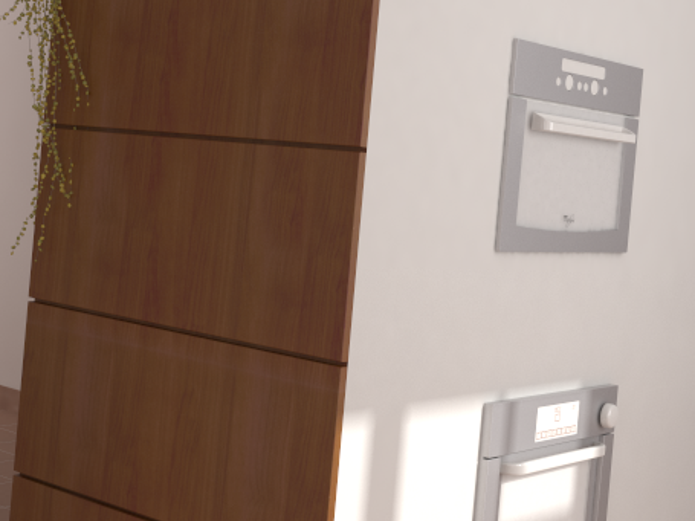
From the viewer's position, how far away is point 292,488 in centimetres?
260

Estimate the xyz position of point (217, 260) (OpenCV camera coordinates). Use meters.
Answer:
(-0.26, 0.00, 2.72)

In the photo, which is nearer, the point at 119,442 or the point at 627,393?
the point at 119,442

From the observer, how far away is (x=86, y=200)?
9.68 ft

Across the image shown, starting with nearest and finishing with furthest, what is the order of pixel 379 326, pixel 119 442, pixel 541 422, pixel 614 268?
pixel 379 326 < pixel 119 442 < pixel 541 422 < pixel 614 268

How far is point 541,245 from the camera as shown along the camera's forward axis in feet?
10.1

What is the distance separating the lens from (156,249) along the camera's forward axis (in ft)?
9.25

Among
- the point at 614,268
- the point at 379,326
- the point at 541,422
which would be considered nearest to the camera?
the point at 379,326

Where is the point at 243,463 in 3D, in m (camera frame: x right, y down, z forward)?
(-0.20, 0.40, 2.68)

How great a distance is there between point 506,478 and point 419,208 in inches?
28.3

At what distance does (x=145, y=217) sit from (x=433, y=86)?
666 mm

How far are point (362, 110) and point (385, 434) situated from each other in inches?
25.1

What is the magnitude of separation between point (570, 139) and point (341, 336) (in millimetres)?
895

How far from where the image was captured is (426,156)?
2.68 meters

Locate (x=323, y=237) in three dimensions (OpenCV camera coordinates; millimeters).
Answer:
(-47, -44, 2558)

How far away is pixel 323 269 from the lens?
8.39 ft

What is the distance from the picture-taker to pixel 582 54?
3.15 meters

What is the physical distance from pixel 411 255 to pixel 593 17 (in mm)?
865

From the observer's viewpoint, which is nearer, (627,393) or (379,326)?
(379,326)

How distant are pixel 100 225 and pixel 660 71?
1502 mm

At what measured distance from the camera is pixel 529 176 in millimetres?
2997

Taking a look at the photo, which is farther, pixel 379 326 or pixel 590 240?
pixel 590 240

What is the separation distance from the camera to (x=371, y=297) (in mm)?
2589
